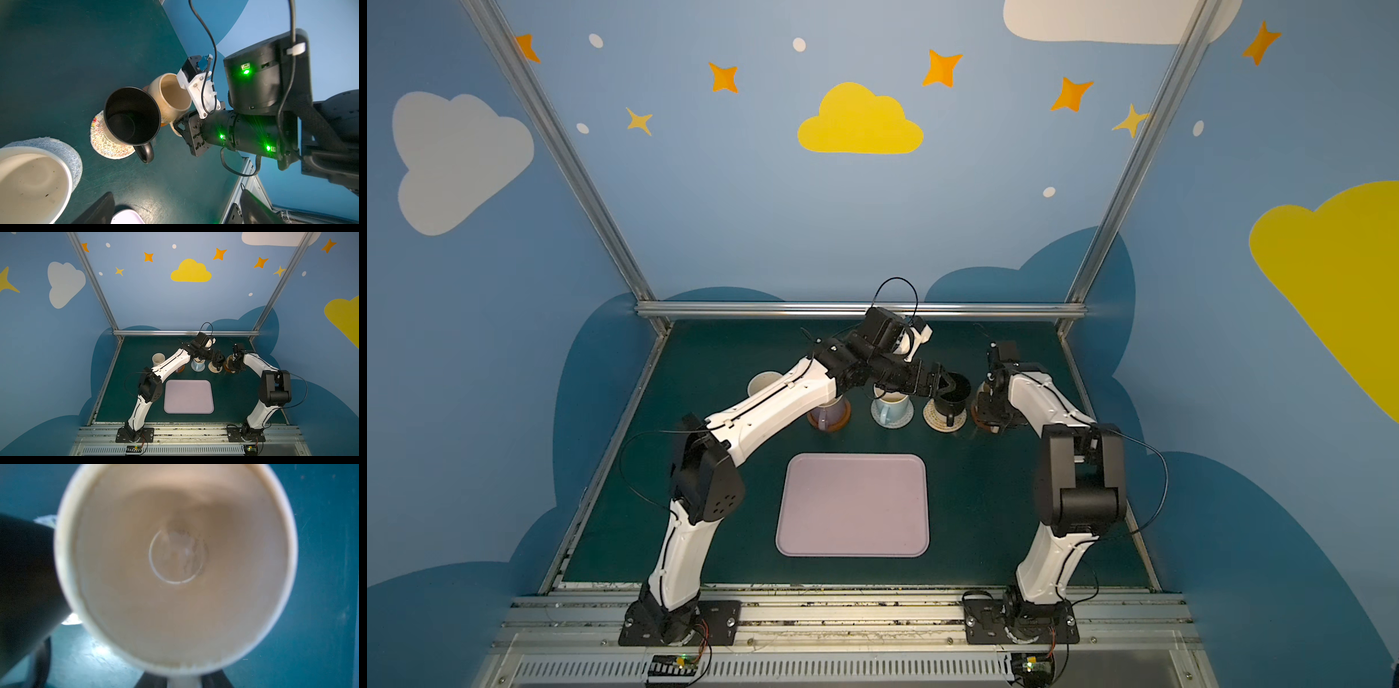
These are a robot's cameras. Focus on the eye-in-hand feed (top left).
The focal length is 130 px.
The along-axis distance from the fingertips to the grey-white woven coaster located at x=58, y=147 works out to 4.4 inches.
Compared with the jaws, the beige woven coaster located at x=108, y=143 is off to the left.
For alignment with the grey-white woven coaster located at x=58, y=147, the direction of travel is left.
